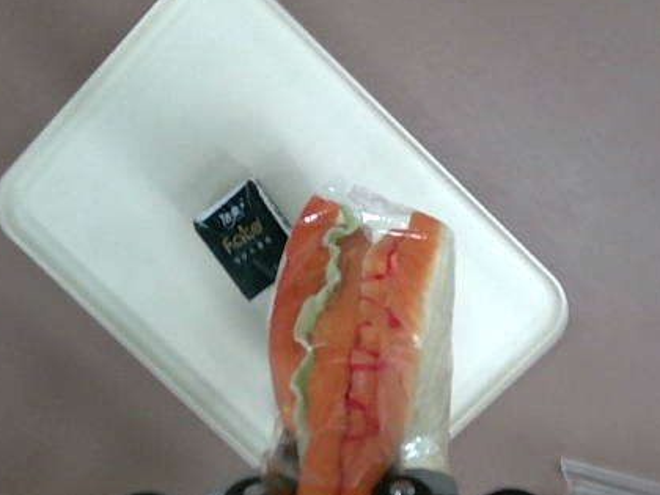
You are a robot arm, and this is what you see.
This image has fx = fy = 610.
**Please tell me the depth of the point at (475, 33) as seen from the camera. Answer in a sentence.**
I'd estimate 0.428 m.

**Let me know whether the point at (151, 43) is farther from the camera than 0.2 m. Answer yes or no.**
Yes.

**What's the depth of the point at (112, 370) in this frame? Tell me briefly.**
0.500 m from the camera.

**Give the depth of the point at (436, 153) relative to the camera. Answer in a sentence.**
That's 0.444 m.

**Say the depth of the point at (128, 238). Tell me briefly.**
Approximately 0.481 m.

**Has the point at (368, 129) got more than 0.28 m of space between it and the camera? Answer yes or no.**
Yes.

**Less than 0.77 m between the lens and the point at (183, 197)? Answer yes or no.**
Yes.

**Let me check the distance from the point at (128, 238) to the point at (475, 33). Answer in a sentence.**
It's about 0.304 m.

